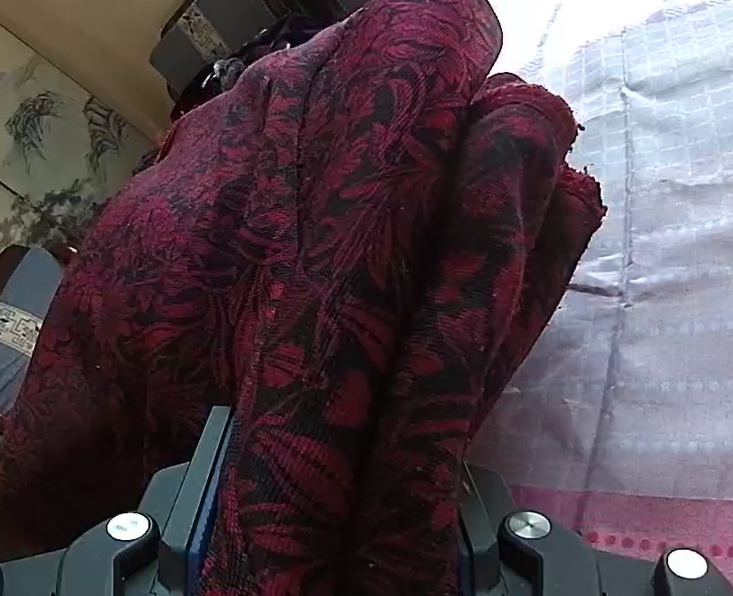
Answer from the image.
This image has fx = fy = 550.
Distance of the surface at (x=2, y=185) from the lens? about 167.7 centimeters
What's the distance from my viewpoint to the surface at (x=634, y=2)? about 26.4 centimeters
Of the surface at (x=722, y=364) and the surface at (x=285, y=0), which is a longer way from the camera? the surface at (x=285, y=0)
In terms of distance from the camera, does the surface at (x=353, y=281) exceed the surface at (x=180, y=558)? (Y/N) Y
Compute the depth of the surface at (x=147, y=572) in camera coordinates. about 7.3 centimeters
